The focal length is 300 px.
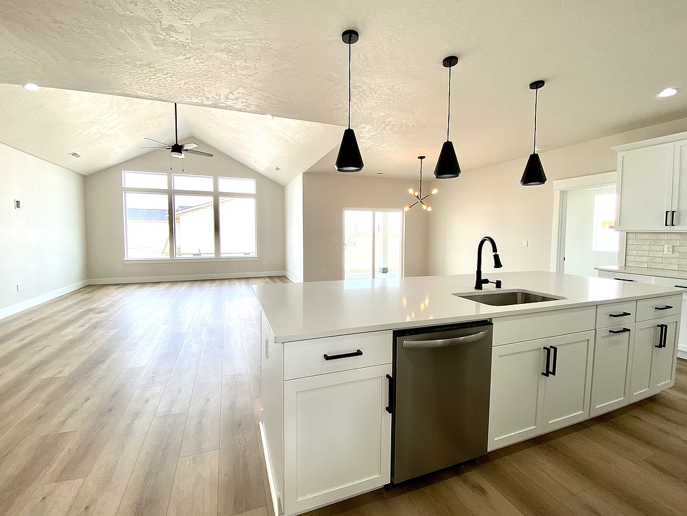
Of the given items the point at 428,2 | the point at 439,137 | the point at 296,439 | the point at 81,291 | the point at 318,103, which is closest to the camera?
the point at 296,439

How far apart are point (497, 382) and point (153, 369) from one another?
2966 millimetres

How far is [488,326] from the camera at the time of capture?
163 centimetres

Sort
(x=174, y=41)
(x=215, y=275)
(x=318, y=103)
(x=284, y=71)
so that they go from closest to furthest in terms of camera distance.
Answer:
(x=174, y=41)
(x=284, y=71)
(x=318, y=103)
(x=215, y=275)

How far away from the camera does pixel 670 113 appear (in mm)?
3272

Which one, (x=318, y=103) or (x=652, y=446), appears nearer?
(x=652, y=446)

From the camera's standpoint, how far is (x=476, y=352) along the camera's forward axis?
161 centimetres

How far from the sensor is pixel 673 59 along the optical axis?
7.27 feet

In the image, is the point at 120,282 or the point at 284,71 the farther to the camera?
the point at 120,282

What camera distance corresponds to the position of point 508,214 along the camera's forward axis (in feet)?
18.2

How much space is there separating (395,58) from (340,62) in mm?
409

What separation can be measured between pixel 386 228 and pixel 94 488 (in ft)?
22.1

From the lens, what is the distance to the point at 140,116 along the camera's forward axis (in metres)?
5.53

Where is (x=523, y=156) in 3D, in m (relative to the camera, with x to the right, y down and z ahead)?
(3.00, -1.70, 5.11)

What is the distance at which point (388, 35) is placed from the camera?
192 cm

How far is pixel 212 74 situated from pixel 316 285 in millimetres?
1878

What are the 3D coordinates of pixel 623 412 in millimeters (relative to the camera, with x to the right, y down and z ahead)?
(2060, 1137, 2303)

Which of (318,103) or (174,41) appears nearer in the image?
(174,41)

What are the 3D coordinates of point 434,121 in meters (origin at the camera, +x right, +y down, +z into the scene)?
(1.05, -1.60, 3.55)

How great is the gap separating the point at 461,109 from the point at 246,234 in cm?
692

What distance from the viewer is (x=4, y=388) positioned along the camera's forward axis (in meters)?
2.48

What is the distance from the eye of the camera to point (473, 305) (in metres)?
1.80

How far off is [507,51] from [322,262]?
5365 mm
